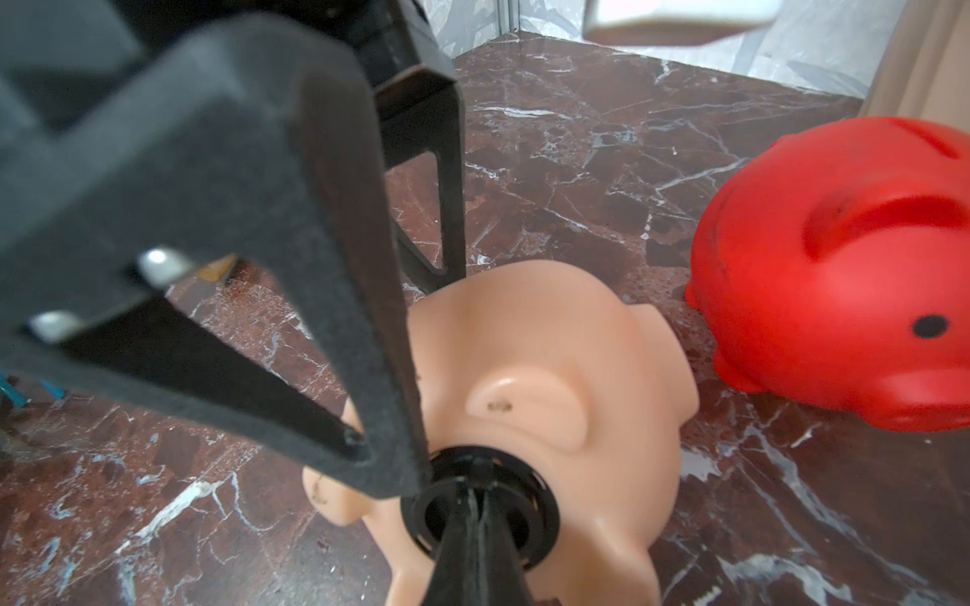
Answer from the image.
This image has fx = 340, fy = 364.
A curtain drawn sideways across the camera's view hides the small peach-tan plastic piggy bank @ 557,380 sooner than the bright red plastic piggy bank @ 830,285. Was it drawn from the right or left?
Left

Turn the photo upside down with a half-turn. Is the small peach-tan plastic piggy bank @ 557,380 then to the right or left of the bright red plastic piggy bank @ 830,285?
Right

